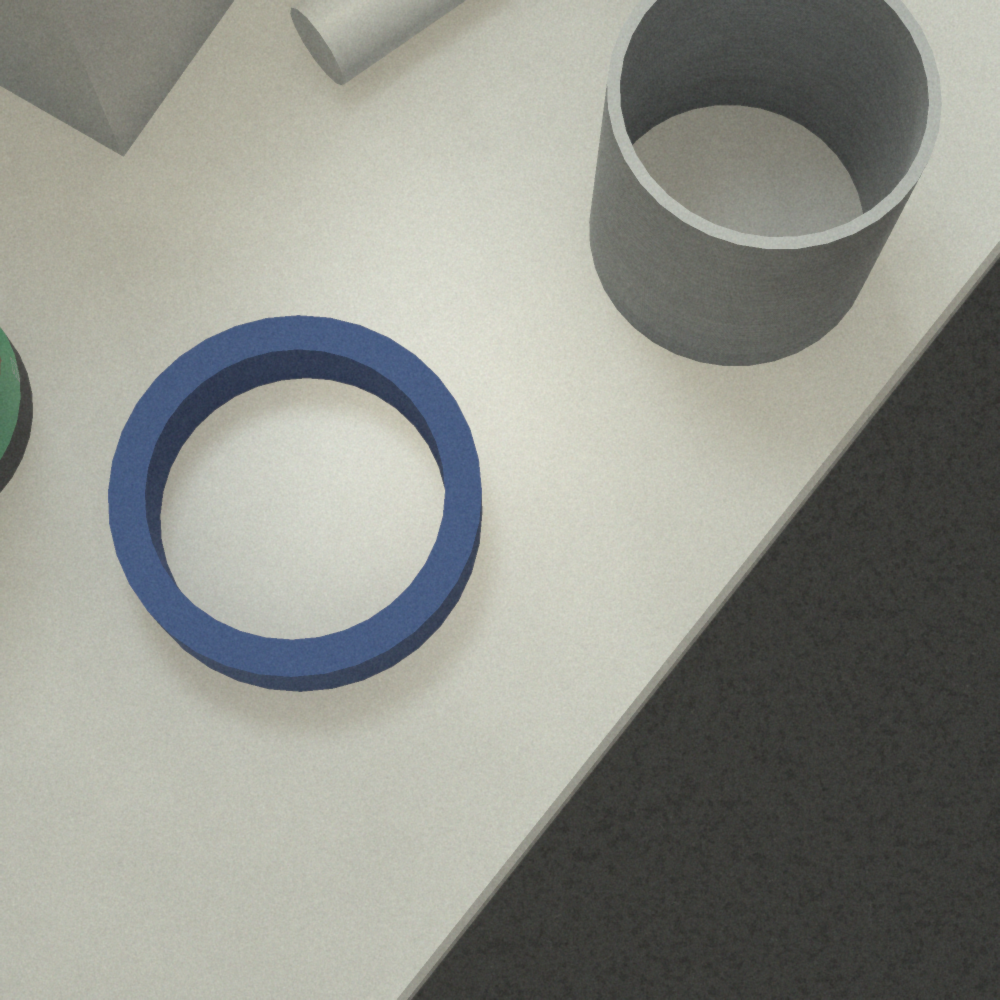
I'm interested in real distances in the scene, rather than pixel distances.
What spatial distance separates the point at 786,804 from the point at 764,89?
725 millimetres

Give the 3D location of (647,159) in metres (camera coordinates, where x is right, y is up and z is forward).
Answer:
(0.041, 0.094, 0.534)

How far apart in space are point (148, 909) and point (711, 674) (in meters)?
0.747

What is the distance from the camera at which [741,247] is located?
44.4 centimetres

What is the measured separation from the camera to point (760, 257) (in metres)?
0.448

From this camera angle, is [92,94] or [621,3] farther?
[621,3]

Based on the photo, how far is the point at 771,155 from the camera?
1.755ft

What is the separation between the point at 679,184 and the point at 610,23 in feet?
0.178

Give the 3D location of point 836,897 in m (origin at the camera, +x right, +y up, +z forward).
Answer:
(0.203, -0.240, 1.166)

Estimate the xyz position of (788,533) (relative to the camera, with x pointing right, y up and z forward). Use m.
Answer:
(0.183, -0.021, 1.223)

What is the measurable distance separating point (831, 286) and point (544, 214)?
0.308ft

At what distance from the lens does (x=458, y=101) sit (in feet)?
1.781

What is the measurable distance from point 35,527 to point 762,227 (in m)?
0.212

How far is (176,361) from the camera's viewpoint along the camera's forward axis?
1.634 feet

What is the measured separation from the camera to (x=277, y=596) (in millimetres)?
507

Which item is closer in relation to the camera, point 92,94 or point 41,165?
point 92,94

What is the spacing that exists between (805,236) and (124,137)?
199 mm

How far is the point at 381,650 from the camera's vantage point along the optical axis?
1.572 feet

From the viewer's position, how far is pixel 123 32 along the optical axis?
19.53 inches

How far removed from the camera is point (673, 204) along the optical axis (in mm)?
445
